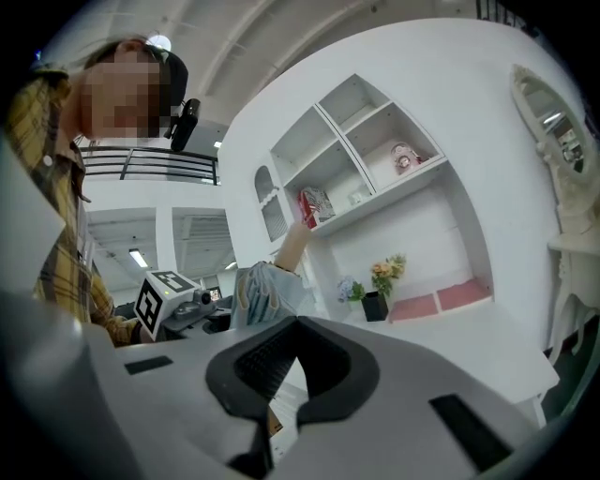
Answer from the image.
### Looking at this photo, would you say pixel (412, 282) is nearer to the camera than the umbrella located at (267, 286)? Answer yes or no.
No.

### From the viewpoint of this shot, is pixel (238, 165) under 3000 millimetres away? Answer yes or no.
Yes.

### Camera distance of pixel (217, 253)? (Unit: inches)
Roughly 159.8 inches.

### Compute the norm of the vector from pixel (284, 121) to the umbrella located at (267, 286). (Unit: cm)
Roughly 141.8 centimetres.

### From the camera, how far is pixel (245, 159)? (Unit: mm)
Roughly 1464 millimetres.

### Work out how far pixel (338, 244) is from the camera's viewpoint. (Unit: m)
Roughly 0.842 metres.

